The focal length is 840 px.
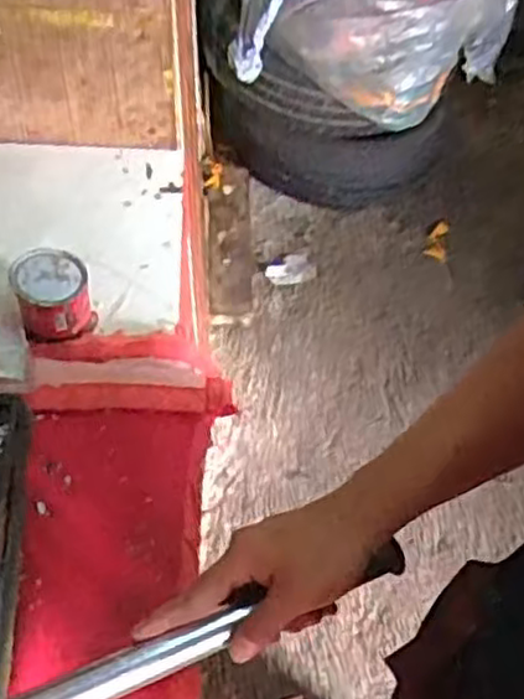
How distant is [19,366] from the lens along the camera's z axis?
0.804 m

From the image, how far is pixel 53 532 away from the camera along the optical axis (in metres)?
0.727

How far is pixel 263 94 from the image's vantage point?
1737 millimetres

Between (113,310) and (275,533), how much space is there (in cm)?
45.1

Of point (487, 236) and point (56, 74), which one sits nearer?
point (56, 74)

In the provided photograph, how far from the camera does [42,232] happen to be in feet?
3.069

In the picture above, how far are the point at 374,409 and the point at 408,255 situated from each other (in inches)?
17.65

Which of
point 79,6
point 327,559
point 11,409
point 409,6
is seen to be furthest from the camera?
point 409,6

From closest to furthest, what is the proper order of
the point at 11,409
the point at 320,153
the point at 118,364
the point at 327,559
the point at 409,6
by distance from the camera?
the point at 327,559, the point at 11,409, the point at 118,364, the point at 409,6, the point at 320,153

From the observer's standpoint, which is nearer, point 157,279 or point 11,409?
point 11,409

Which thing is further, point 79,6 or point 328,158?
point 328,158

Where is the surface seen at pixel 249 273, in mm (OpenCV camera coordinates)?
(-25, -158, 1805)

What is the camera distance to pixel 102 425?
79.6cm

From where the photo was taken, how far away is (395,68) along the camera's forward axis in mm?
1627

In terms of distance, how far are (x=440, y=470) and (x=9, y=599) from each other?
0.359 metres

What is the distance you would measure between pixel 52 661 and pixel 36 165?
23.63 inches

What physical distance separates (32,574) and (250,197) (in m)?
1.346

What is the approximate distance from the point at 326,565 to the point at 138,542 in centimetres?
27.7

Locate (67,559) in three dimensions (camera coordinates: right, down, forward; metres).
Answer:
(-0.167, 0.181, 0.710)

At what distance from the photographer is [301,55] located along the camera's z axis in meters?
1.669

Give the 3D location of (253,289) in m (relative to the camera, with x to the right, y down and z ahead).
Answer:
(-0.017, -0.123, 1.786)

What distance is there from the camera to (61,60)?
0.960 m

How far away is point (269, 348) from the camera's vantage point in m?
1.700
